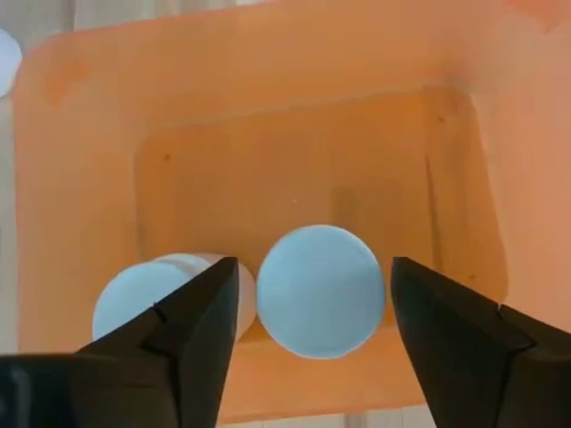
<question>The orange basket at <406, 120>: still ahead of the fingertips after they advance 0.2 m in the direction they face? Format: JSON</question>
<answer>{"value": false}</answer>
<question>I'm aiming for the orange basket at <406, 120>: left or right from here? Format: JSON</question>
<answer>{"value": "right"}</answer>
